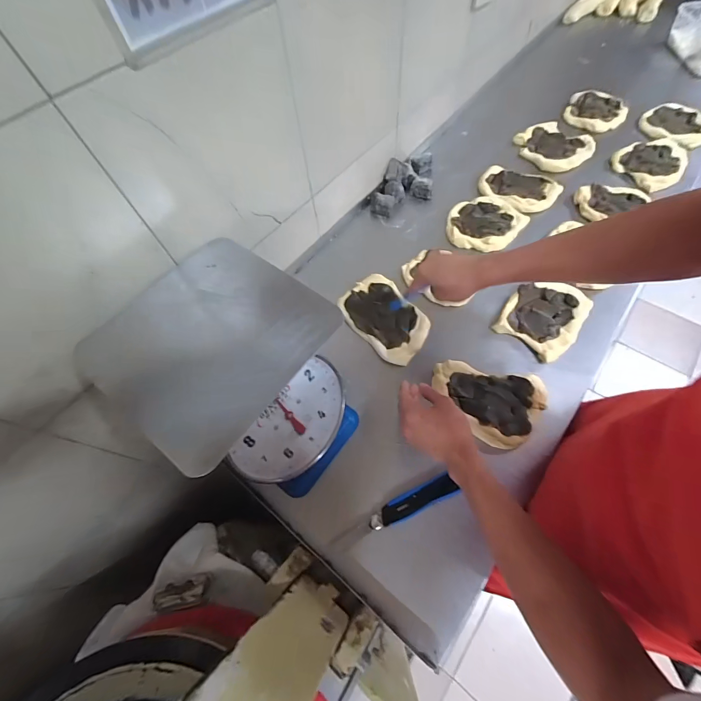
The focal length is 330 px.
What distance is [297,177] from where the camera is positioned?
0.63m

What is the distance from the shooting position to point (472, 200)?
79.9 cm

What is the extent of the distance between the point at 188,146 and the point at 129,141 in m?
0.07

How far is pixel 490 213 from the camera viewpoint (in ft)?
2.54

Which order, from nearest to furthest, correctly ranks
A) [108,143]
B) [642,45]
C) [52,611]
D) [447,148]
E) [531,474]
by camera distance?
1. [108,143]
2. [531,474]
3. [52,611]
4. [447,148]
5. [642,45]

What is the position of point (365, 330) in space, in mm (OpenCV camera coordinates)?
(29, -39, 649)

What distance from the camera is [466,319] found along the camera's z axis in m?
0.69

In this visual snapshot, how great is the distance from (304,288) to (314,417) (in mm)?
218

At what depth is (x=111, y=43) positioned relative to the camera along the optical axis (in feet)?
1.08

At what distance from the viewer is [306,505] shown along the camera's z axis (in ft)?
1.83

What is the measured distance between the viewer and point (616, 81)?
100.9 cm

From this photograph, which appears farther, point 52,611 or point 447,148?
point 447,148

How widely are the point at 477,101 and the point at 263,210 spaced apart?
2.569ft

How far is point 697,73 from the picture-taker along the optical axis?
977 millimetres

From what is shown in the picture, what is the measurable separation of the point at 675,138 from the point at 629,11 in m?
0.75

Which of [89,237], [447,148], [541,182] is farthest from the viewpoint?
[447,148]

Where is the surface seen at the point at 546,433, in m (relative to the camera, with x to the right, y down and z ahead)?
(0.324, 0.136, 0.550)

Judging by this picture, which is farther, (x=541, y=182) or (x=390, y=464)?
(x=541, y=182)

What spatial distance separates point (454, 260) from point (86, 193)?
0.46 meters

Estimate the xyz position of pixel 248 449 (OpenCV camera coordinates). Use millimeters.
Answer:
(-143, 138, 467)

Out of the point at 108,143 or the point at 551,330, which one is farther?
the point at 551,330

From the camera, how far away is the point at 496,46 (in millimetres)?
1039

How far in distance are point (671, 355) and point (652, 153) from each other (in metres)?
1.02
